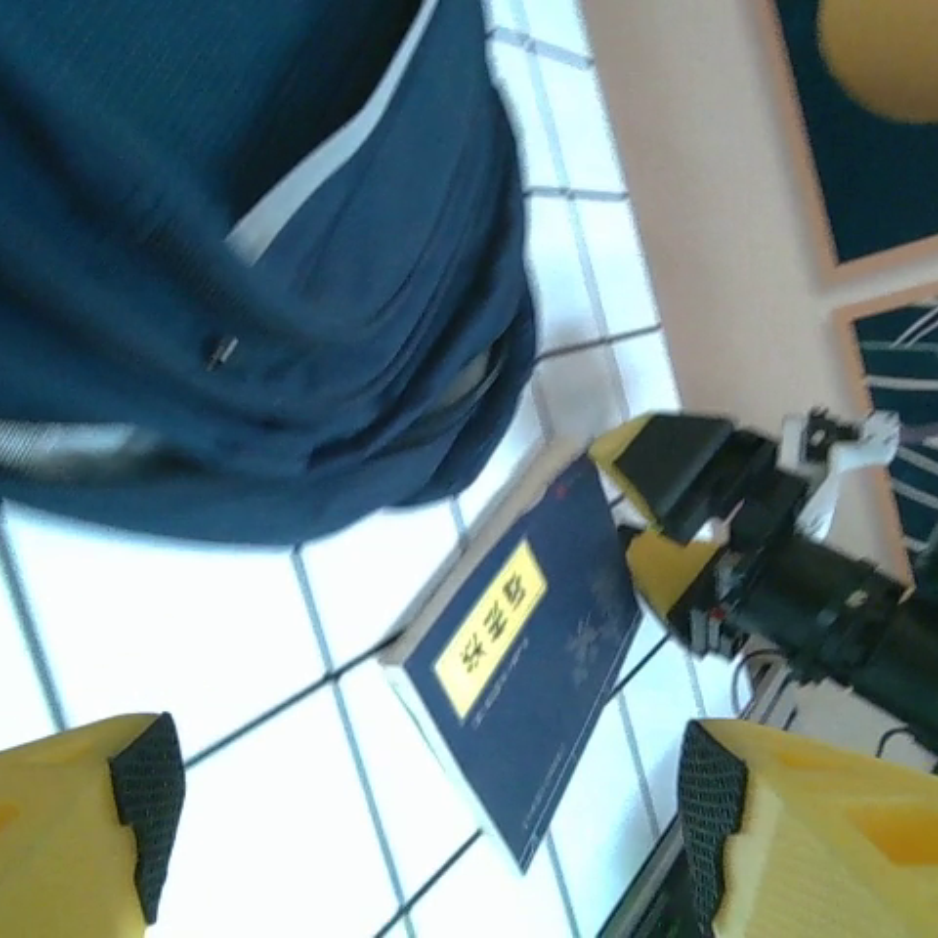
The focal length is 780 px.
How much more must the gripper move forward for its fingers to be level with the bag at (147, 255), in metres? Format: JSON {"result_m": 0.110}
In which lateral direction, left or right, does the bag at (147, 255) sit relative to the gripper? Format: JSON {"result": "left"}
